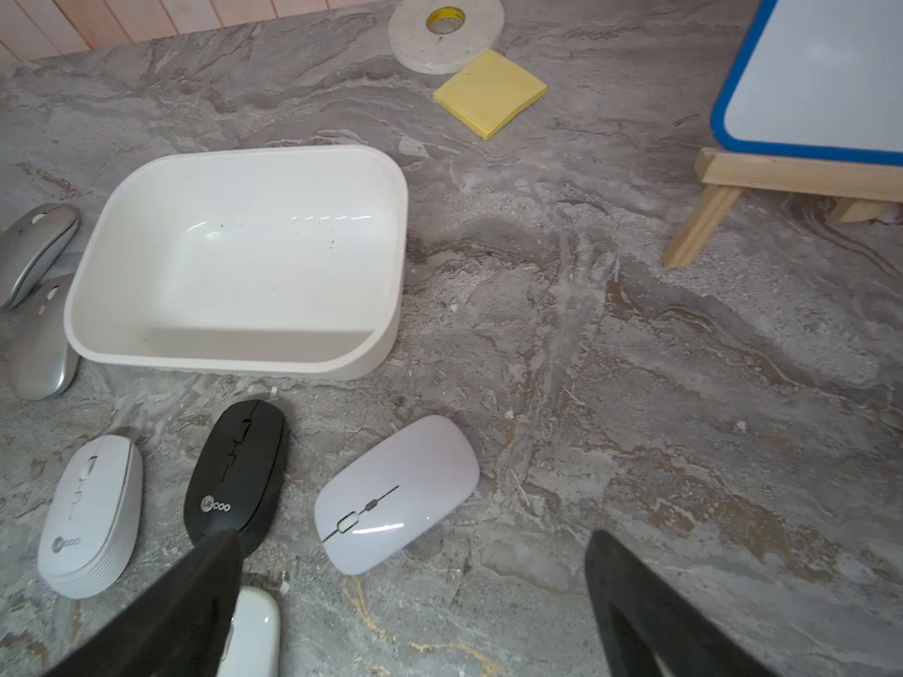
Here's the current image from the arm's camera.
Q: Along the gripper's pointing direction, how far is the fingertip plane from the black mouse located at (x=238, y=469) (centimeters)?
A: 12.6 centimeters
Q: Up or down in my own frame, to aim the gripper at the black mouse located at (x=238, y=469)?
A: down
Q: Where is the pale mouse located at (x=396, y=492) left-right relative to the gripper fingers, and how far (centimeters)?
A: 1.2 centimeters left
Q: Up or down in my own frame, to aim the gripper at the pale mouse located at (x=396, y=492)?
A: down
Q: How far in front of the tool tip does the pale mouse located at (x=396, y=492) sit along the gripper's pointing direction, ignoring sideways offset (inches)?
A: 4.3 inches
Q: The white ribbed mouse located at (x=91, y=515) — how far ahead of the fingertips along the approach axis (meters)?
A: 0.116 meters
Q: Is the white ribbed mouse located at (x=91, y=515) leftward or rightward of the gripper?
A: left
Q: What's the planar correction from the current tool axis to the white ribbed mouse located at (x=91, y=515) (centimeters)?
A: 22.1 centimeters left / 13.2 centimeters down
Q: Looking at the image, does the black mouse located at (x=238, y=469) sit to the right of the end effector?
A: no
